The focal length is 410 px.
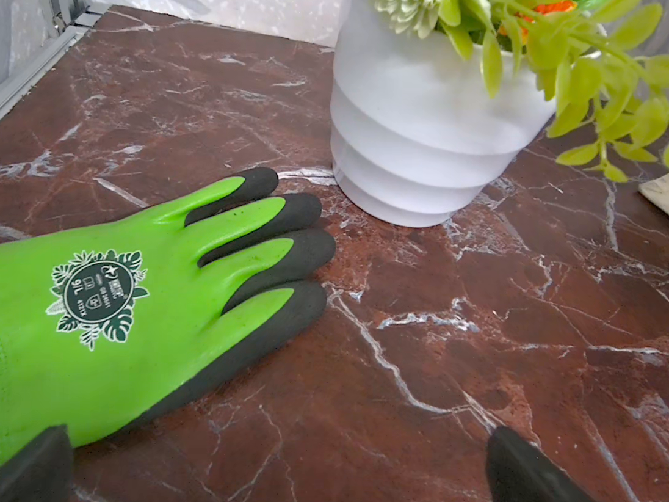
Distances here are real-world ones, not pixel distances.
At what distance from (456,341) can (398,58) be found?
13.3cm

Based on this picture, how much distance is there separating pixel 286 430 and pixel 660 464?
0.17 metres

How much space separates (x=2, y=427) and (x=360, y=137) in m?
0.19

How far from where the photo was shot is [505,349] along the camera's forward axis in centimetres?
22.7

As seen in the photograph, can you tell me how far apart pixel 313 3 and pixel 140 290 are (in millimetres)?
353

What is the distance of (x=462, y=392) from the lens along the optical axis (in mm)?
206

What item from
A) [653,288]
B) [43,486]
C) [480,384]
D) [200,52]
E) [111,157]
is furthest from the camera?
[200,52]

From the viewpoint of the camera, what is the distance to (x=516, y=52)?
0.502 ft

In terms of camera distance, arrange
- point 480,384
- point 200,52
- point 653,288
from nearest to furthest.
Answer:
point 480,384, point 653,288, point 200,52

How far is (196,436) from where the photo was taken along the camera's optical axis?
16.3 cm

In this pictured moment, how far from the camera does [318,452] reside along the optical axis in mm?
172

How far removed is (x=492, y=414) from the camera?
20.3 cm

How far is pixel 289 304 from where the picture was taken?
0.612ft

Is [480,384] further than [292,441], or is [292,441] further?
[480,384]

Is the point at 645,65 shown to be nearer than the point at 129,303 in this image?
Yes

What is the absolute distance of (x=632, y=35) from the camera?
0.13 m

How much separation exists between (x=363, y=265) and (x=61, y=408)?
6.14 inches

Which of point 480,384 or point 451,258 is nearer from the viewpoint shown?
point 480,384

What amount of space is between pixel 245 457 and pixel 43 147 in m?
0.21

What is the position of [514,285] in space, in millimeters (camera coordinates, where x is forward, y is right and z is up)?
(257, 103, -18)

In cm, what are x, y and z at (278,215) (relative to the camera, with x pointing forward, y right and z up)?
(21.0, -3.0, 1.8)

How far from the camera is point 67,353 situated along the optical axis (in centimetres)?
15.3

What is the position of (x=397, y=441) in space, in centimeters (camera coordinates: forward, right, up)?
(18.4, 2.5, -7.4)
